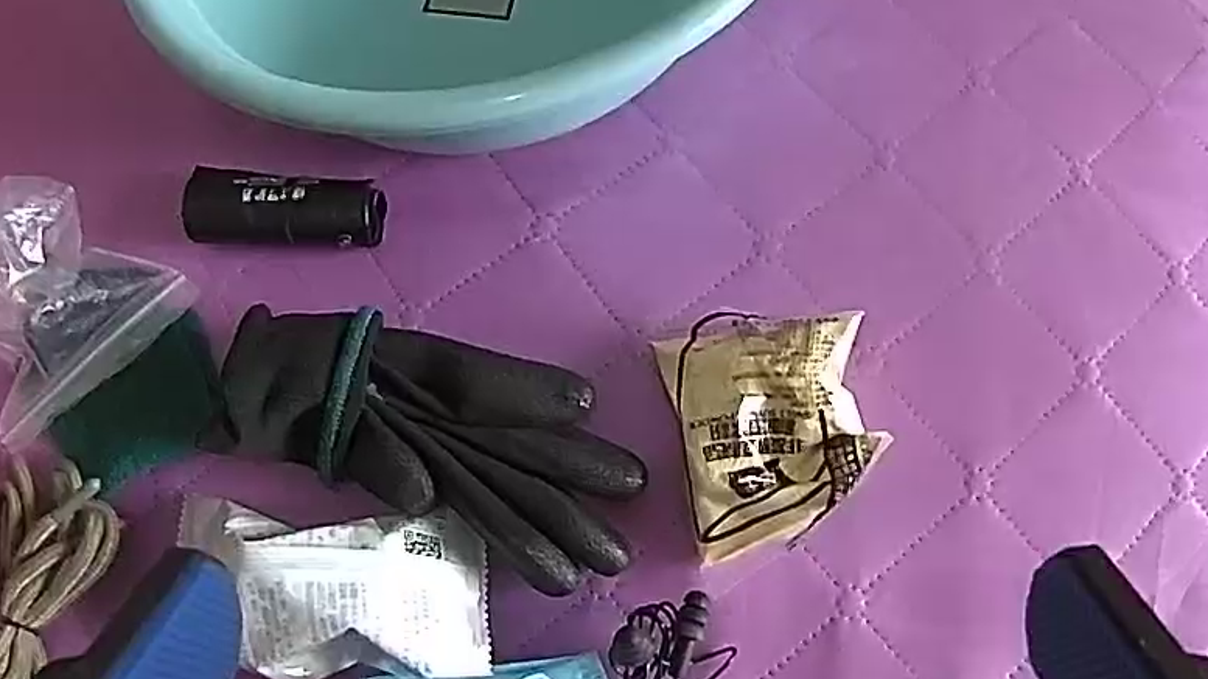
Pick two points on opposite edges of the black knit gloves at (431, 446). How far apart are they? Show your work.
True size ≈ 6.0 cm
Edge pixels: (401, 515), (476, 347)
Size in pixels = sqrt((476 - 401)^2 + (515 - 347)^2) = 184 px
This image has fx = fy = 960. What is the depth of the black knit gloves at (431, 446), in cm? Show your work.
Depth = focal length * true size / size in pixels = 960 * 6.0 / 184 = 31.3 cm
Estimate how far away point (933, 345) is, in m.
0.34
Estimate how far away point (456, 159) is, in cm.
37.4
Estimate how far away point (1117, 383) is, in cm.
32.6
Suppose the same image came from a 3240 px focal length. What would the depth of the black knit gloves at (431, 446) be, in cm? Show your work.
Depth = focal length * true size / size in pixels = 3240 * 6.0 / 184 = 105.7 cm
